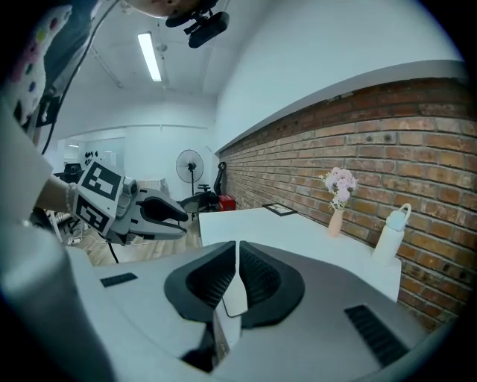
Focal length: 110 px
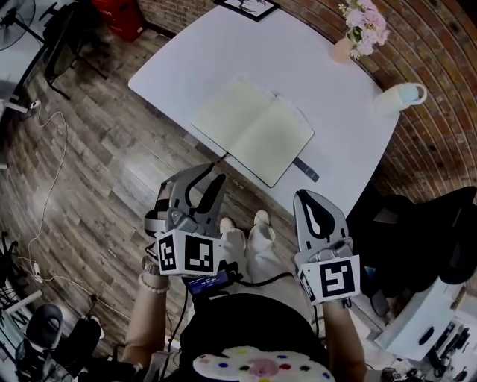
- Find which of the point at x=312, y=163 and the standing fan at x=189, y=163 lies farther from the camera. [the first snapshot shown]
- the standing fan at x=189, y=163
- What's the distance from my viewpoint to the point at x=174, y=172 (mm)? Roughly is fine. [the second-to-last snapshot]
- ~2753 millimetres
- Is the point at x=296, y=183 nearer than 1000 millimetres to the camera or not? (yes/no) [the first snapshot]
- yes
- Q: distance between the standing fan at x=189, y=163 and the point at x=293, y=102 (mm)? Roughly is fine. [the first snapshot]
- ~2616 millimetres
